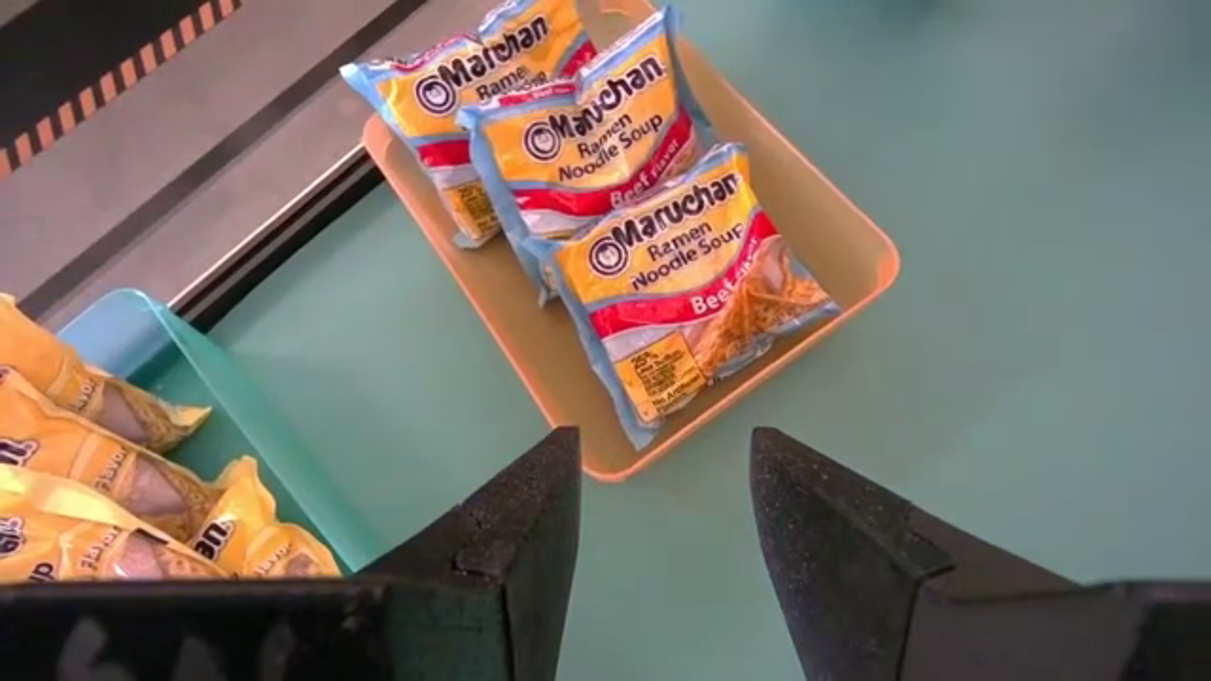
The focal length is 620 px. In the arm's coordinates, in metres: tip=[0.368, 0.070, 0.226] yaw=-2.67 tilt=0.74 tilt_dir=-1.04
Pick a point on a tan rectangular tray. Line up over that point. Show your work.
Tan rectangular tray: at (833, 197)
Going straight down, the gripper lands at: (658, 546)
Error right in the image ~ 0.093 m
Error up in the image ~ 0.162 m
Image right, in the arm's axes = (cos(yaw), sin(yaw)) = (cos(-2.67), sin(-2.67)) = (-0.891, -0.454)
Image up, in the arm's axes = (-sin(yaw), cos(yaw)) = (0.454, -0.891)
Move = error right * image right + error up * image up = 0.093 * (-0.891, -0.454) + 0.162 * (0.454, -0.891) = (-0.009, -0.187) m
Goal = tip + move = (0.368, 0.070) + (-0.009, -0.187) = (0.359, -0.117) m
Length of the move = sqrt((-0.009)**2 + (-0.187)**2) = 0.187 m
Lined up before the move (within 0.02 m)? 0.187 >= 0.02, so no
